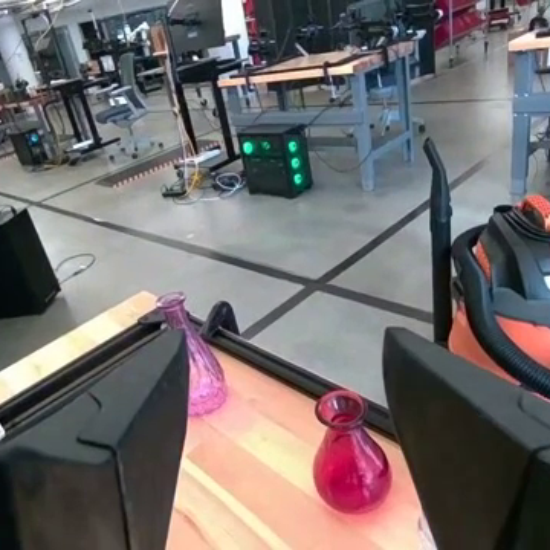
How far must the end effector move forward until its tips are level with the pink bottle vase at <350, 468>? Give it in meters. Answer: approx. 0.244 meters
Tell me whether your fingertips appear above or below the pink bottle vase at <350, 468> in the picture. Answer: above
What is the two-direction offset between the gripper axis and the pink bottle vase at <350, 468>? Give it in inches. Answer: right: 3.6 inches / down: 9.9 inches
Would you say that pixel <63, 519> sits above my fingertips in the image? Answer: no
